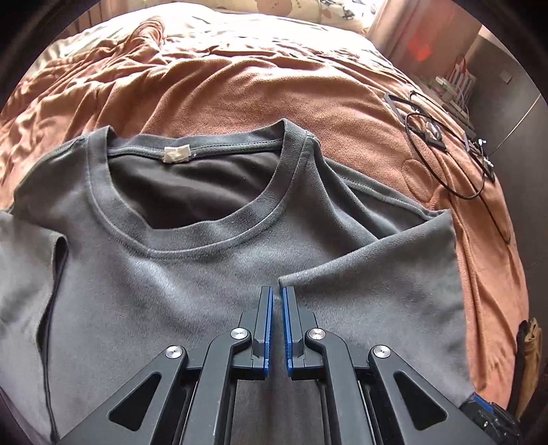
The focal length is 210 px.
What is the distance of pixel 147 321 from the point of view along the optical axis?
0.337ft

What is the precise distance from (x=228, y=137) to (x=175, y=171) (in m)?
0.053

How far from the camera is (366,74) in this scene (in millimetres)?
290

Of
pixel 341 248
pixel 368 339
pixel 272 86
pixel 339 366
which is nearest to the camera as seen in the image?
pixel 339 366

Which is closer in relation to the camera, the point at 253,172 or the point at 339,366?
the point at 339,366

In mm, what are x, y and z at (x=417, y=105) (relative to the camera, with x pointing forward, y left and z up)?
(248, -244, 226)

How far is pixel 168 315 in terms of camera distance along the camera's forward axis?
10.7 cm

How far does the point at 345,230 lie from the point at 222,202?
0.090 metres

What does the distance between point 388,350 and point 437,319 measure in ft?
0.388

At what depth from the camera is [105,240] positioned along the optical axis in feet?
0.350

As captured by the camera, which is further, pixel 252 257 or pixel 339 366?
pixel 252 257

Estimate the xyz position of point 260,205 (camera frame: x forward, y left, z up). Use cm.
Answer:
(15.0, 1.1, 2.2)

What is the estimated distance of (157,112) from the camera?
0.144 meters

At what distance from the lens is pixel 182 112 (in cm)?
15.5

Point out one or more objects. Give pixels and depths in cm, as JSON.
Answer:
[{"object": "grey T-shirt", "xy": [192, 274], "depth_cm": 12.3}, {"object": "brown blanket", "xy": [240, 86], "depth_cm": 17.0}]

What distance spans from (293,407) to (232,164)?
17.6cm

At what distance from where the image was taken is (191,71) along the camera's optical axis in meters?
0.151

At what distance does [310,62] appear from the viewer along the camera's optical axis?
216 mm
